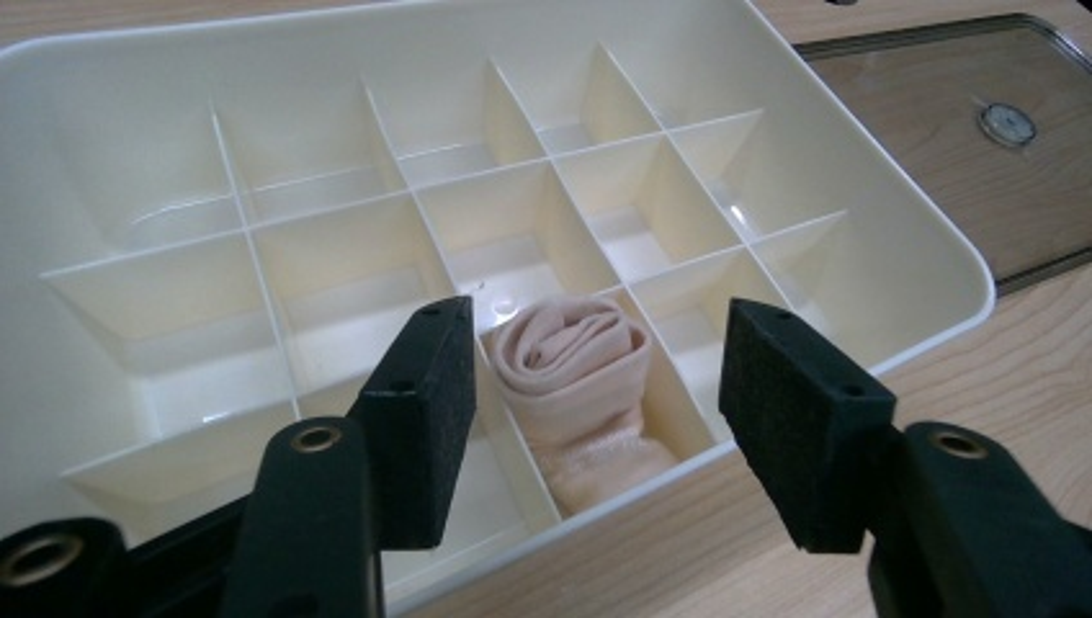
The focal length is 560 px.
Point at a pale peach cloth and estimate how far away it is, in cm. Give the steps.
Pixel: (570, 354)
Edge pixels: (521, 426), (648, 362)
Span in pixels = √((648 − 521)² + (426 − 362)²) = 142 px
Actual span ≈ 4.4 cm
Distance from the camera = focal length × actual span / span in pixels = 560 × 4.4 / 142 = 17.4 cm
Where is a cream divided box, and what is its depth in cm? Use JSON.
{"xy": [289, 173], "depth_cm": 24.9}
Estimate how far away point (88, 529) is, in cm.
5.8
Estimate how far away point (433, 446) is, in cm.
7.8
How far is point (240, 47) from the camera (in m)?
0.20
